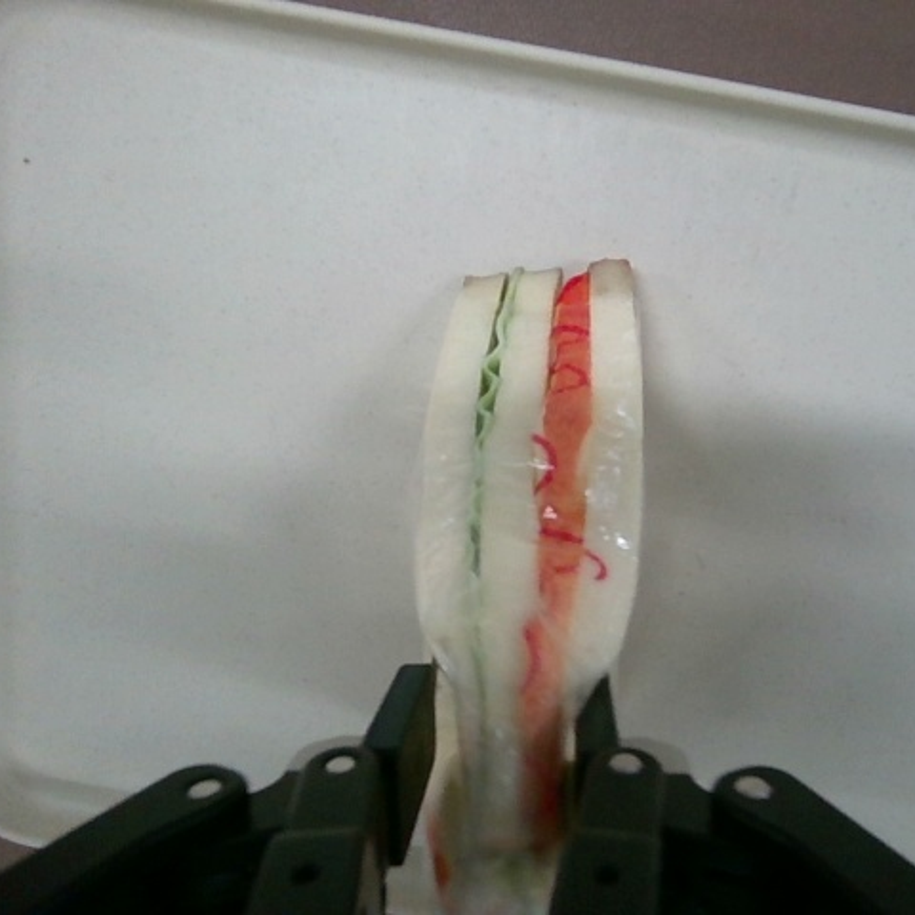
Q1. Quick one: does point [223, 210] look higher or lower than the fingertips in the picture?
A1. higher

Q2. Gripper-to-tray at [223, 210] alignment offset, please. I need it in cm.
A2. 8 left, 12 up

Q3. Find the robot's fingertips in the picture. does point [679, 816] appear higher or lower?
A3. lower

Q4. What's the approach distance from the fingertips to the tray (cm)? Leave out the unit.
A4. 6

